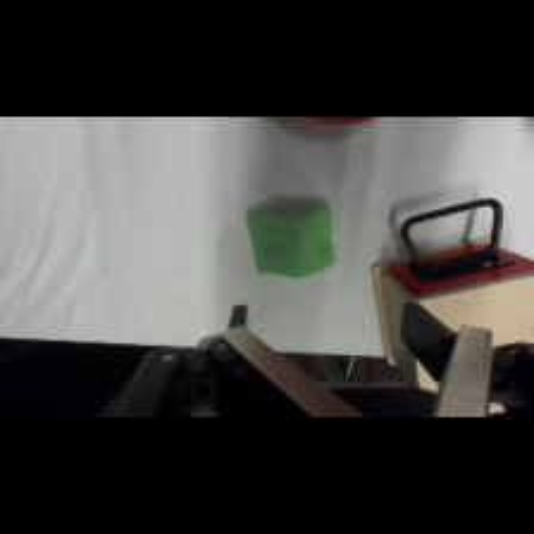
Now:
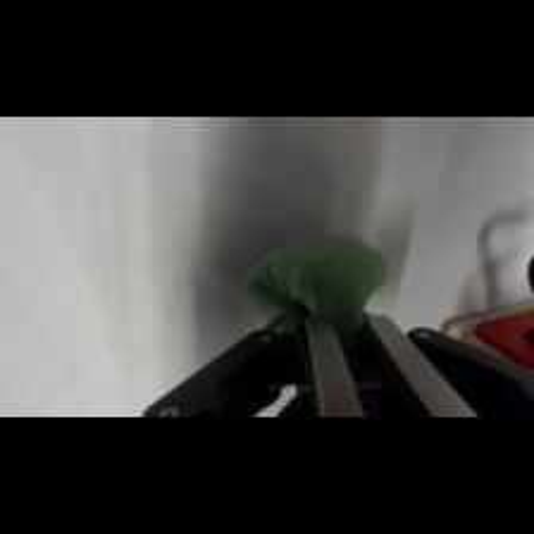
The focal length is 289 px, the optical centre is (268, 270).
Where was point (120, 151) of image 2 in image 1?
[196, 169]
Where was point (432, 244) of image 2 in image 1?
[362, 219]
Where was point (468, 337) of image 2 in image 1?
[385, 273]
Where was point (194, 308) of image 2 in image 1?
[230, 253]
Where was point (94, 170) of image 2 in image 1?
[183, 178]
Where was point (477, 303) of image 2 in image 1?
[392, 254]
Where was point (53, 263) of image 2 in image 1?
[159, 226]
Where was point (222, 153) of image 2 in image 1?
[247, 170]
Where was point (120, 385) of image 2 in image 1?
[188, 296]
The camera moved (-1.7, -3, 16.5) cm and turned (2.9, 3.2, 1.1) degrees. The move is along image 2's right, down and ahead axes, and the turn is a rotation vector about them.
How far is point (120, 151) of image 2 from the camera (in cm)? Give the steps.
In image 1: (196, 169)
Lens distortion: small
Corrected for the turn = (196, 169) rotated by (-2.9, -3.2, -1.1) degrees = (178, 185)
Disparity in x = 178 - 120 = 58 px
Pixels from centre = 178 - 268 = -90 px
Depth = (focal length * move right - pixels from centre * move ahead) / disparity = (289 * (-1.7) - (-90) * 16.5) / 58 = (-491.3 - (-1485)) / 58 = 993.7 / 58 = 17.1 cm
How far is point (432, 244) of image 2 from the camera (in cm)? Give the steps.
In image 1: (362, 219)
Lens distortion: small
Corrected for the turn = (362, 219) rotated by (-2.9, -3.2, -1.1) degrees = (343, 233)
Disparity in x = 343 - 432 = -89 px
Pixels from centre = 343 - 268 = 75 px
Depth = (focal length * move right - pixels from centre * move ahead) / disparity = (289 * (-1.7) - 75 * 16.5) / (-89) = (-491.3 - 1237.5) / (-89) = -1728.8 / (-89) = 19.4 cm
